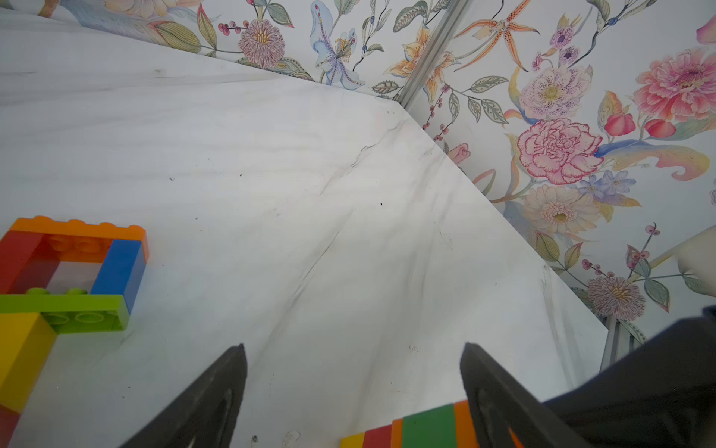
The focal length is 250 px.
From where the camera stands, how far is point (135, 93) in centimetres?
30.8

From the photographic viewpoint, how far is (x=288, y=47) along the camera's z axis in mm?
535

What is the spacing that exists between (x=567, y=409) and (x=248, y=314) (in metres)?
0.20

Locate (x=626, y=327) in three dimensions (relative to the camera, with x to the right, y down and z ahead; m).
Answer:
(0.556, 0.208, 0.512)

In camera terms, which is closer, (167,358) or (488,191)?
(167,358)

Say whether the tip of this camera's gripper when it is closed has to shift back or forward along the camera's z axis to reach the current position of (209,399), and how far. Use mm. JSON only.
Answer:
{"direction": "back", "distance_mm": 23}

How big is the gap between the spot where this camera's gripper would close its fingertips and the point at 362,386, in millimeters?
146

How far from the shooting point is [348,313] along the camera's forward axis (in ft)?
0.82

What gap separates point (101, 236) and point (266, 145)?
0.22 meters

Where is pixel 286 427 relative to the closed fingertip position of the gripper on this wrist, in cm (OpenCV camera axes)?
(-4.7, 8.6, 8.0)

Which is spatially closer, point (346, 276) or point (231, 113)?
point (346, 276)

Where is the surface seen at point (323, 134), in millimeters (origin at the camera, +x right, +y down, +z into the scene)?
(-55, -141, 450)

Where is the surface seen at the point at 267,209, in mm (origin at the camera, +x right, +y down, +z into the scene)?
(-100, -10, 288)

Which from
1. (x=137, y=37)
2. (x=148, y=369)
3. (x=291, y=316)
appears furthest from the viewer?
(x=137, y=37)

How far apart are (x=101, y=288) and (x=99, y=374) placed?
4.8cm

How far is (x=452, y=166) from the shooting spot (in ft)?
2.08

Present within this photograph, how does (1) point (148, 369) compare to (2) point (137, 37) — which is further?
(2) point (137, 37)

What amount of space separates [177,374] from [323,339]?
10.6 cm

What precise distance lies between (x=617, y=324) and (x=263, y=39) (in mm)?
897

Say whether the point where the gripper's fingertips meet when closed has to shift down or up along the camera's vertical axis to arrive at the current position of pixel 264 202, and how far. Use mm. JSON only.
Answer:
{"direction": "up", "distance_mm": 68}

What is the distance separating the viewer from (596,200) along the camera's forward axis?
52.6 cm

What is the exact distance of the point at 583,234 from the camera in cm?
54.8

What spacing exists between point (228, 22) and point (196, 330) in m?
0.50

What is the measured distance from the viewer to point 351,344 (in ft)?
0.76

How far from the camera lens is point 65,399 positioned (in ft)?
0.46

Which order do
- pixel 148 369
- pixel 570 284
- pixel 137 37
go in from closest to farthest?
1. pixel 148 369
2. pixel 137 37
3. pixel 570 284

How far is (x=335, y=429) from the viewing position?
0.614ft
